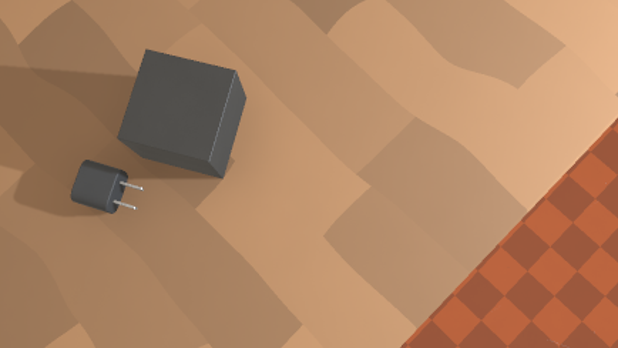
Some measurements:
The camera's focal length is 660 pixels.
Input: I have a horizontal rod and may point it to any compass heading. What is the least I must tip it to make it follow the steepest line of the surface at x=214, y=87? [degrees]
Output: 0 deg.
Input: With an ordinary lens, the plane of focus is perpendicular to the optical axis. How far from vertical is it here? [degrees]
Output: 80 deg.
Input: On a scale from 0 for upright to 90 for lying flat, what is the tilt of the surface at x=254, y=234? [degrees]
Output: 90 deg.
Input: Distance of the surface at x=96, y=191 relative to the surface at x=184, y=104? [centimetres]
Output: 8.4 cm.
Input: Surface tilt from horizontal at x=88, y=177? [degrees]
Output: 1 deg.
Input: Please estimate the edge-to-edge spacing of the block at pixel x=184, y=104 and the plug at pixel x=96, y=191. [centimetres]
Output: 1.4 cm.
